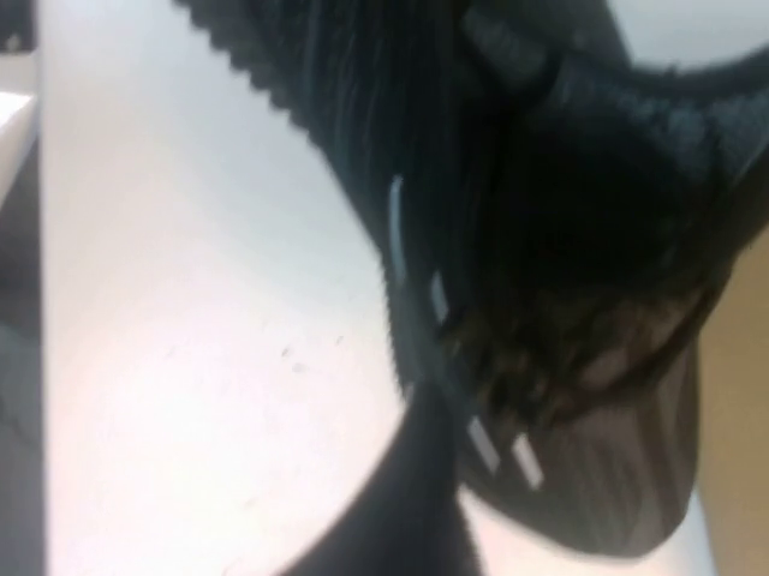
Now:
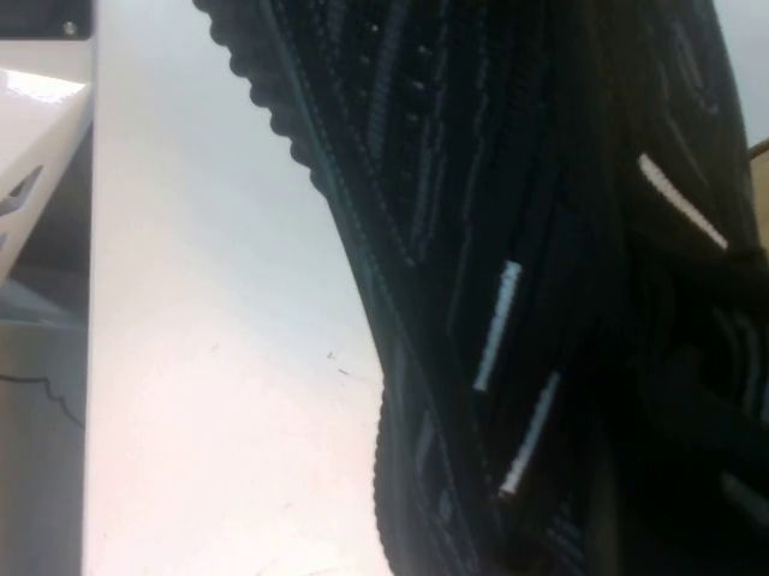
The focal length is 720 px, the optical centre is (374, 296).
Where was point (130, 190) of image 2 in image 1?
[81, 197]
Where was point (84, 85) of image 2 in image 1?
[30, 98]
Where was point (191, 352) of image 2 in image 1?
[149, 353]
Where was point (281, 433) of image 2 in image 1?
[241, 429]
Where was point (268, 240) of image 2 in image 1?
[221, 242]
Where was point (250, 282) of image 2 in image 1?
[205, 283]
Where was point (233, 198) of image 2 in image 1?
[185, 202]
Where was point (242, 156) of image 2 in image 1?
[191, 161]
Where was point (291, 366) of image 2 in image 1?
[248, 363]
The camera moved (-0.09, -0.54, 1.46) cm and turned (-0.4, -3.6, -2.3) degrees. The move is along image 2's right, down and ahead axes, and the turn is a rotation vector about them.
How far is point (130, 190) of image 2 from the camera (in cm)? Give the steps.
In image 1: (81, 197)
Lens distortion: small
Corrected for the turn = (81, 197) rotated by (0.4, 3.6, 2.3) degrees = (136, 184)
Parallax in x = 136 - 130 = 6 px, too small to triangulate
Estimated depth: about 40.1 cm
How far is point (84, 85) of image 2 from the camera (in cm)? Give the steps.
In image 1: (30, 98)
Lens distortion: small
Corrected for the turn = (30, 98) rotated by (0.4, 3.6, 2.3) degrees = (91, 86)
Parallax in x = 91 - 84 = 7 px, too small to triangulate
Estimated depth: about 41.3 cm
